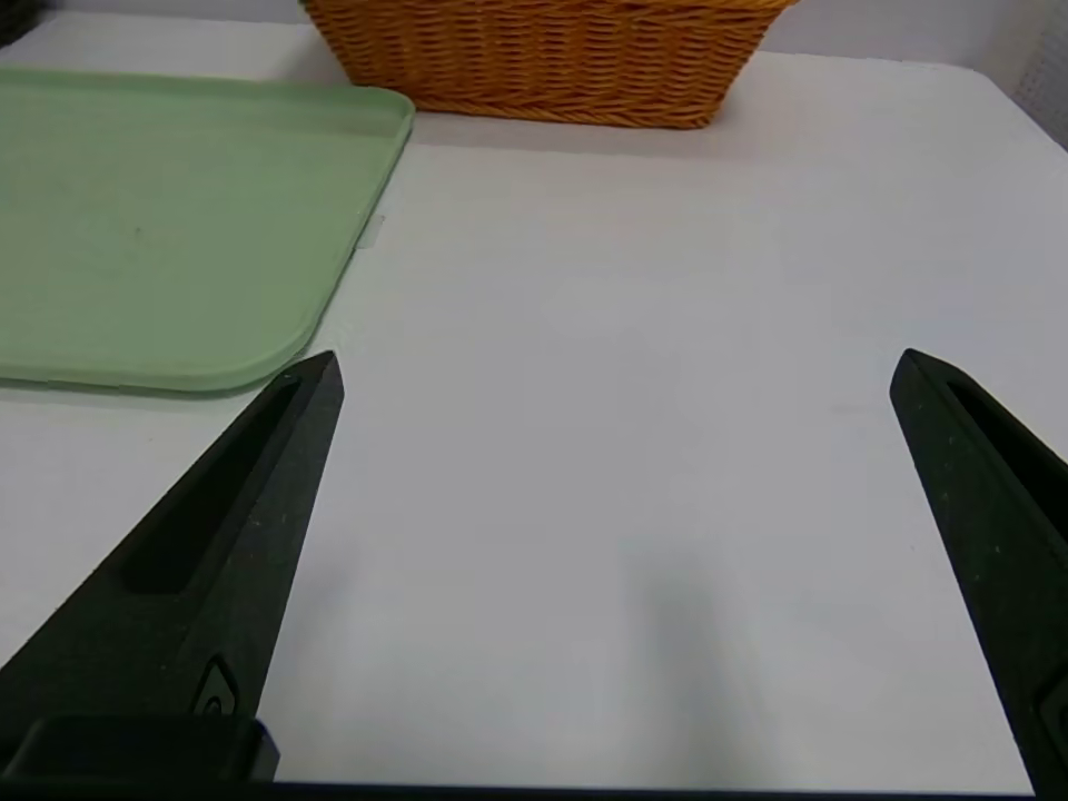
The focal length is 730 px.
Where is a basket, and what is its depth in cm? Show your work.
Location: (597, 62)
Edge pixels: (342, 64), (742, 64)
Apparent size = 742 - 342 = 400 px
Real size ≈ 23.3 cm
Distance from the camera = focal length × real size / apparent size = 730 × 23.3 / 400 = 42.5 cm
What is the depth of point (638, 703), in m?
0.180
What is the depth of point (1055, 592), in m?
0.083
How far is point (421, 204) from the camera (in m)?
0.356
